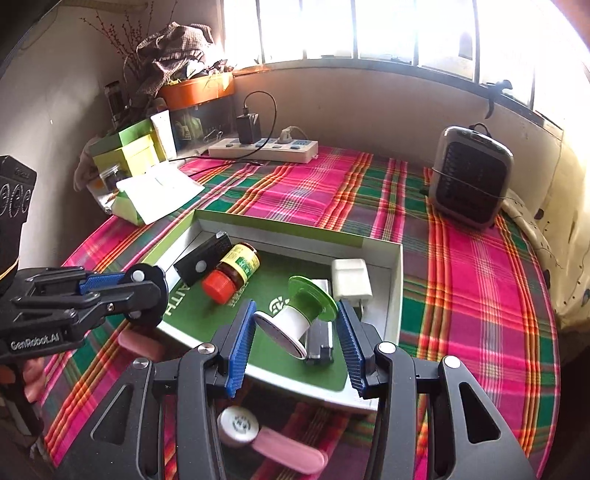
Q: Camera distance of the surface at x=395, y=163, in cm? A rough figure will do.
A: Somewhere near 42 centimetres.
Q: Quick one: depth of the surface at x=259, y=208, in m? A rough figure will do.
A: Looks like 0.31 metres.
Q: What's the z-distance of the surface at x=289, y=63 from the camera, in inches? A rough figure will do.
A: It's roughly 18 inches from the lens.
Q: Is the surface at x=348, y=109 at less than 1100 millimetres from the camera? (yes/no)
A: yes
